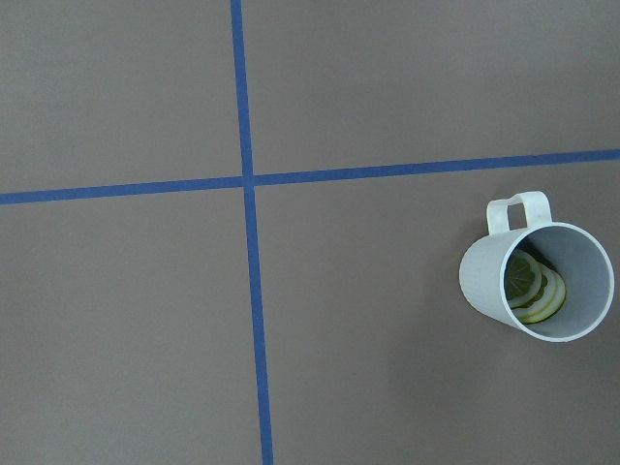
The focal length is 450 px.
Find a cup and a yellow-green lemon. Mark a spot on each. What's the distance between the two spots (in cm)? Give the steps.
Cup: pixel (484, 282), depth ≈ 34.7 cm
Yellow-green lemon: pixel (532, 286), depth ≈ 36.9 cm
Difference across the image ≈ 4.8 cm
Depth difference = 36.9 - 34.7 = 2.2 cm
Total distance = sqrt(difference across the image^2 + depth difference^2) = sqrt(4.8^2 + 2.2^2) = 5.3 cm
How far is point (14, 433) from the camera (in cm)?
39.9
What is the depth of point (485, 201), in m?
0.413
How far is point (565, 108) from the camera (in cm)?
41.9
